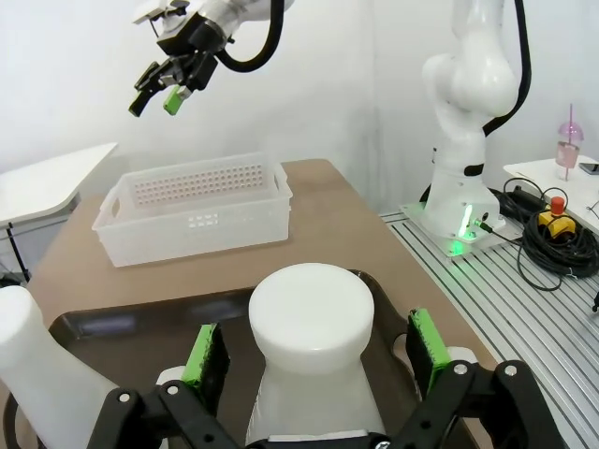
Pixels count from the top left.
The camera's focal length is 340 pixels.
[request] How much farther from the camera is pixel column 85, row 79 than pixel column 474, row 427? Report lengths in cm.
[reply] The depth gap between pixel column 474, row 427 and the farther pixel column 85, row 79 is 85.0 cm.
[request] Determine the distance from pixel column 351, row 42 to pixel column 416, row 287. Report lengths in cm.
[reply] Pixel column 416, row 287 lies at a distance from pixel column 351, row 42 of about 119.0 cm.
[request] How far into the scene is pixel column 416, row 287, counting from the camera? Report lengths in cm.
[reply] The z-distance from the camera to pixel column 416, row 287 is 39.3 cm.
[request] Which is the far one, pixel column 376, row 75 or pixel column 231, row 386?
[reply] Depth comparison of pixel column 376, row 75 and pixel column 231, row 386: the farther is pixel column 376, row 75.
[request] Find the distance between pixel column 231, row 386 and pixel column 571, row 84. Report lengths in cm.
[reply] The actual distance between pixel column 231, row 386 and pixel column 571, row 84 is close to 215.0 cm.
